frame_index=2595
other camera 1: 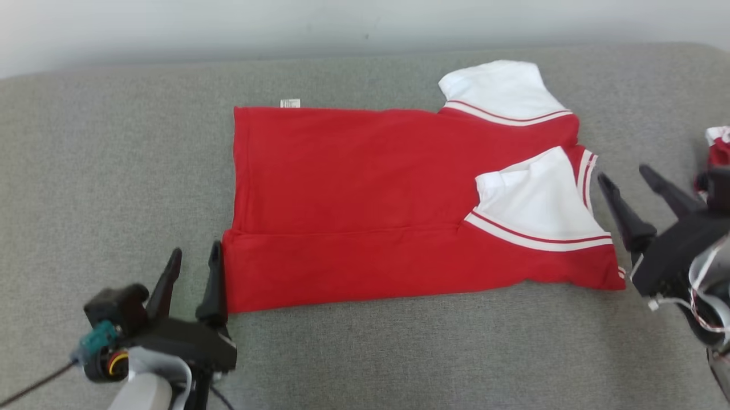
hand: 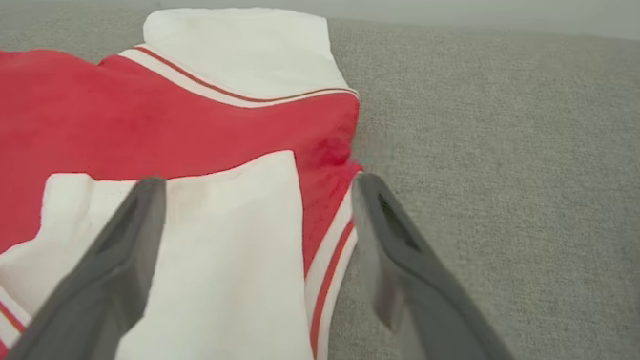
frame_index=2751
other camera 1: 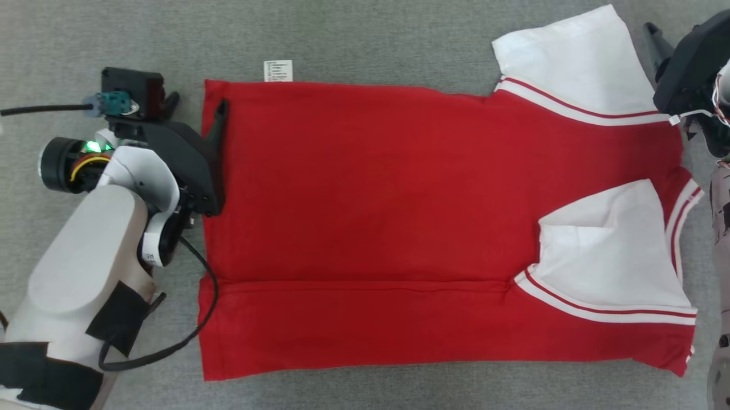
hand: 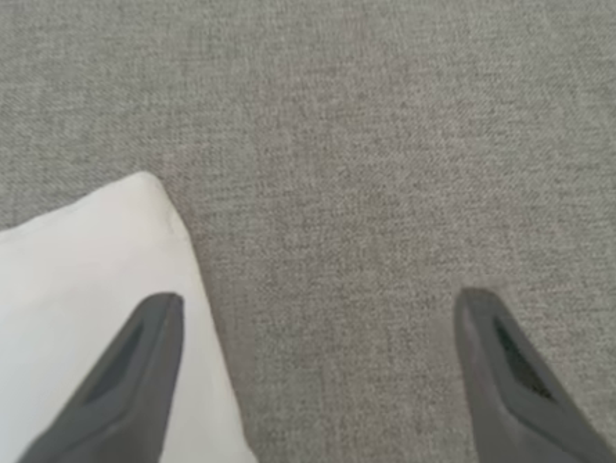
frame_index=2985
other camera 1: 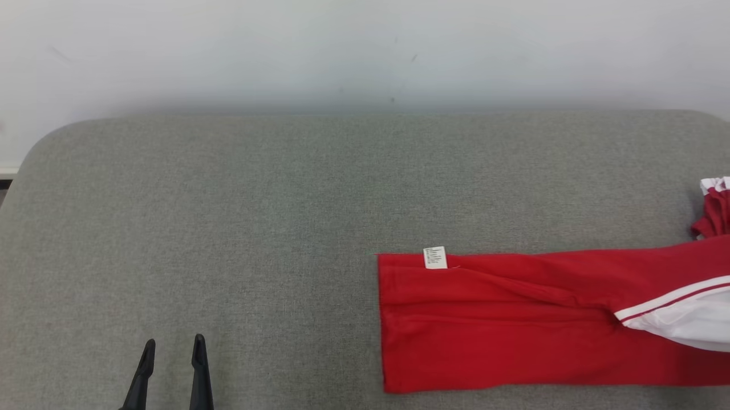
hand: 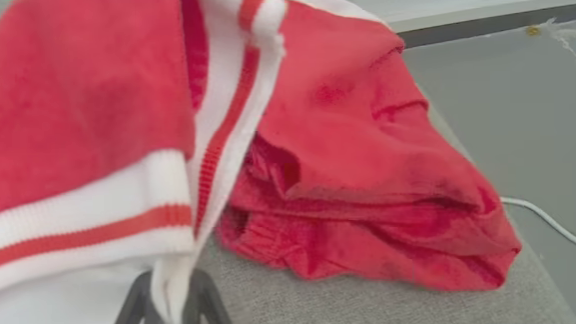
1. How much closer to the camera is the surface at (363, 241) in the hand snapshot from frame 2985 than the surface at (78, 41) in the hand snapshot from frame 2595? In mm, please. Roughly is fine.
116
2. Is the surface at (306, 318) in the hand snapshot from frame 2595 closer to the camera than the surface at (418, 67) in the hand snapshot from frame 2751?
No.
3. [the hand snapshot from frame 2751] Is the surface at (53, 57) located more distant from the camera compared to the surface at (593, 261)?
Yes.
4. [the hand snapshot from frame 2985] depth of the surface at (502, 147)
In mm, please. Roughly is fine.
826
